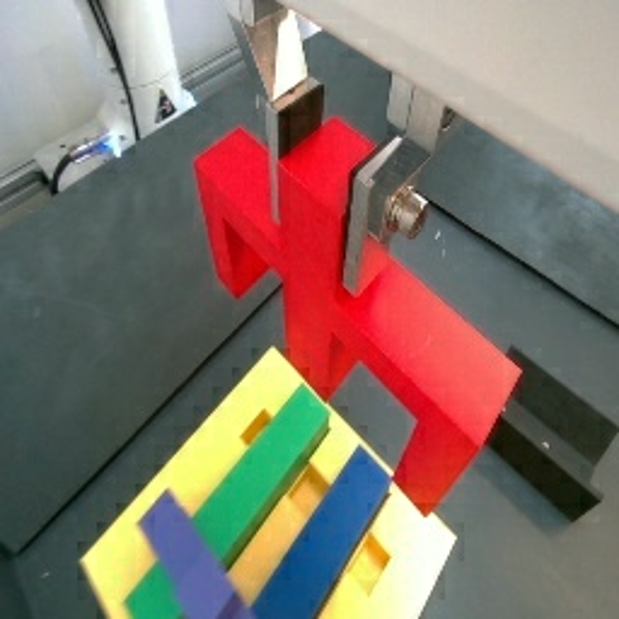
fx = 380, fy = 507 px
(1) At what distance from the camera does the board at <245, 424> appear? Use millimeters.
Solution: 382 mm.
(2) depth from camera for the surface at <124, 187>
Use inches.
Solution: 16.8 in.
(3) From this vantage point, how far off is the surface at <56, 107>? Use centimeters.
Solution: 70.5 cm.
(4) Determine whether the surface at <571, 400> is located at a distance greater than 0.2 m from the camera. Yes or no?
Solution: Yes.
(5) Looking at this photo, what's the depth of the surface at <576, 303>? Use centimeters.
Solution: 52.2 cm.
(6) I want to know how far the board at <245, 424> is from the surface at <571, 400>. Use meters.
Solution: 0.356 m.
